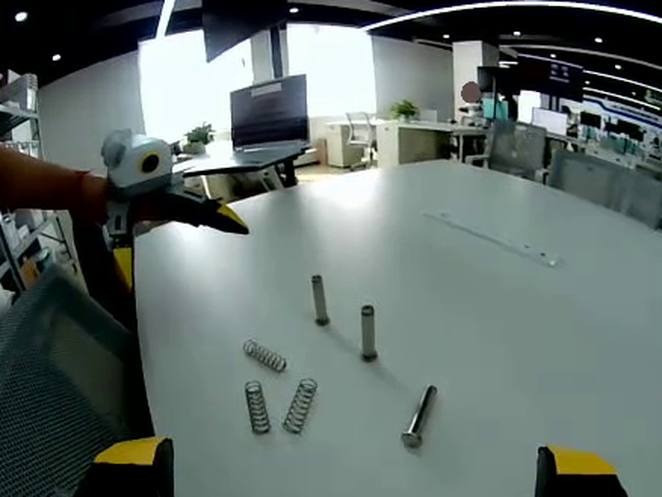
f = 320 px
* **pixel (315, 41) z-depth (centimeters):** 416
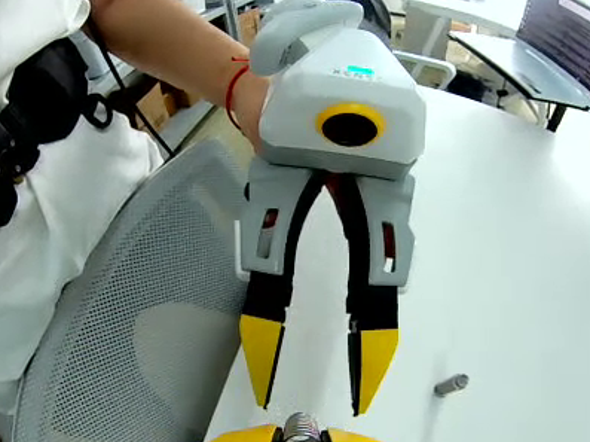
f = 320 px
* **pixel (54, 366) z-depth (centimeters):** 18
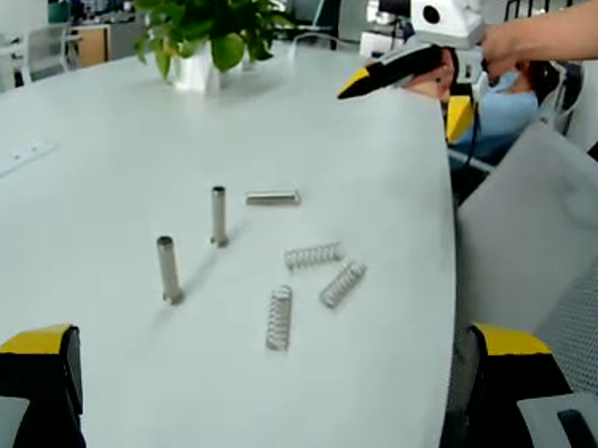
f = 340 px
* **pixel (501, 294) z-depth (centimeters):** 27
